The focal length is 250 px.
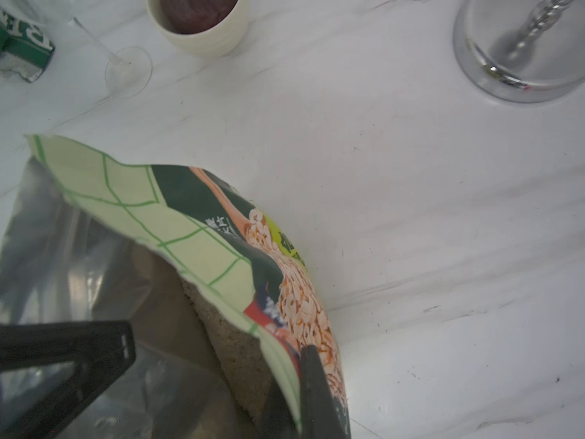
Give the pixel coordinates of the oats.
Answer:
[231, 341]

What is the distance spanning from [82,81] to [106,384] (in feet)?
1.391

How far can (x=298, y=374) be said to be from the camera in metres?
0.070

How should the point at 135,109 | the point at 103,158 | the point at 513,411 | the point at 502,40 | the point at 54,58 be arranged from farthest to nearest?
the point at 54,58
the point at 135,109
the point at 502,40
the point at 513,411
the point at 103,158

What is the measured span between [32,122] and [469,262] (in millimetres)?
580

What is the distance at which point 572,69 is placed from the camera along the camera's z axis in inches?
9.29

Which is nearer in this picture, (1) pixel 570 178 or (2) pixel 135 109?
(1) pixel 570 178

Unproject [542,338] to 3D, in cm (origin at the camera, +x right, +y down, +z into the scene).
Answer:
(24.2, 10.7, 22.9)

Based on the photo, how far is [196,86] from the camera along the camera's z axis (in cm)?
32.3

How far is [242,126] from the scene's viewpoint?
1.003 ft

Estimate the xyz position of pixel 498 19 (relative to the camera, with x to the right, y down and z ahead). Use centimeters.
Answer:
(22.5, -20.3, 26.1)

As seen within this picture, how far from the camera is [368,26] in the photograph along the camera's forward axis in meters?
0.298

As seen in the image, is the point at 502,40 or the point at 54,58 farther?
the point at 54,58

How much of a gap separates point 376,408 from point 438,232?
179 mm

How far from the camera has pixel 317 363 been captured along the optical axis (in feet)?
0.248

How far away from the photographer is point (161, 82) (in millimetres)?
332

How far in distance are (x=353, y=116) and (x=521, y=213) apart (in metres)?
0.201

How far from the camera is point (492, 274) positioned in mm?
242
